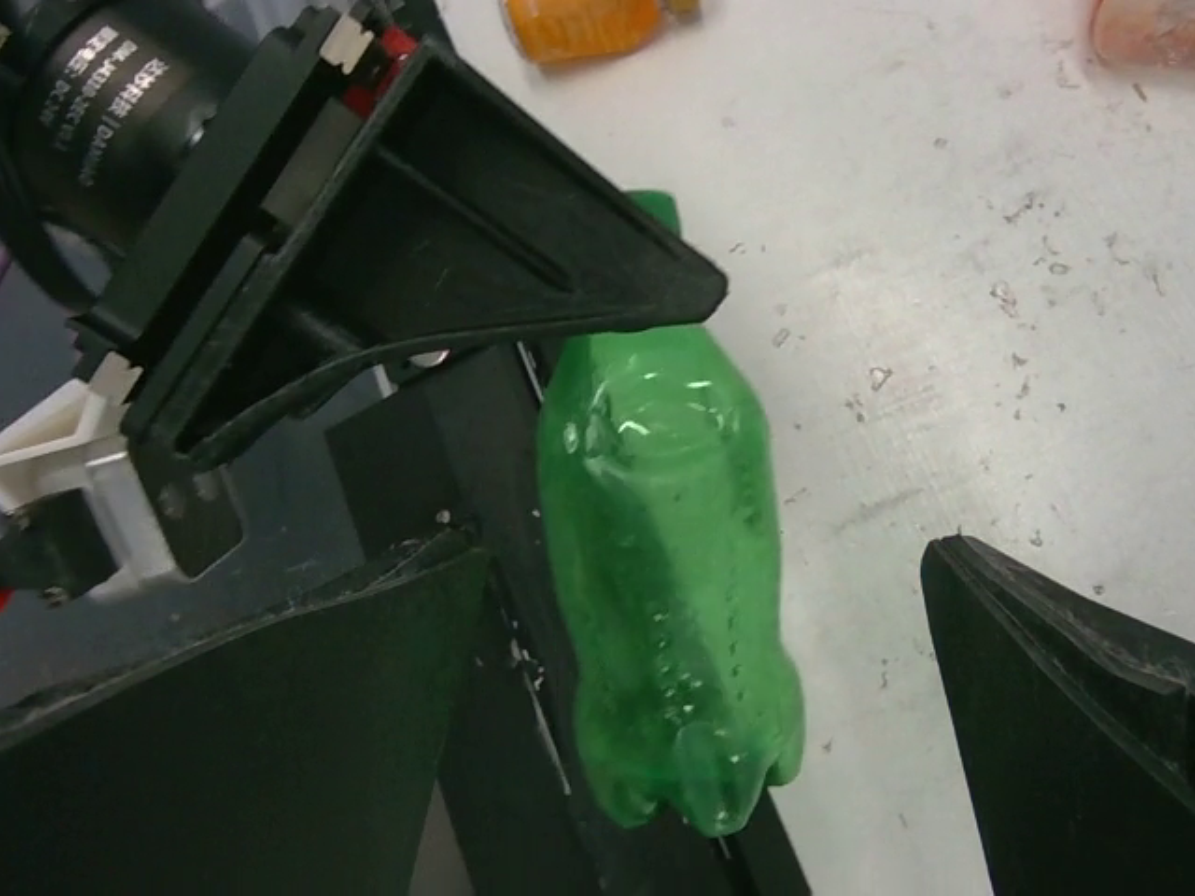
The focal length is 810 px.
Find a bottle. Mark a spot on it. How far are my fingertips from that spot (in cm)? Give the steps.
Where the fingertips would meet: pixel (698, 546), depth ≈ 14.9 cm
Bottle: pixel (658, 480), depth ≈ 18.3 cm
Ahead = object depth - fingertip depth = 18.3 - 14.9 = 3.4 cm
Right of the fingertips ≈ -1.0 cm
Down from the fingertips ≈ -1.1 cm
Total distance = √(ahead² + right² + down²) = √(3.4² + (-1.0)² + (-1.1)²) = 3.7 cm
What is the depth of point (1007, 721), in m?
0.108
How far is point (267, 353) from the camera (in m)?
0.167
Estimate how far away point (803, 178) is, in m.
0.475
